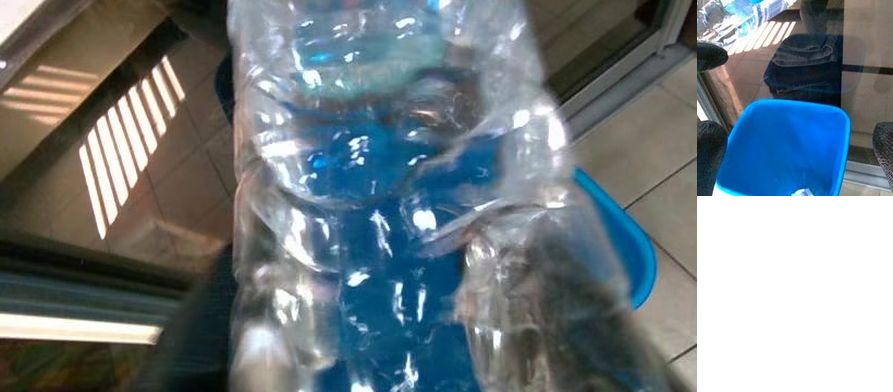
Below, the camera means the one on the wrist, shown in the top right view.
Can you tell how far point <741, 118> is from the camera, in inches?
25.7 in
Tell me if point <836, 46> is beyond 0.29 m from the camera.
Yes
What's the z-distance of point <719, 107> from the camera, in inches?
35.7 in
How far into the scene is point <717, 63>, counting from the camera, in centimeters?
26.3 cm
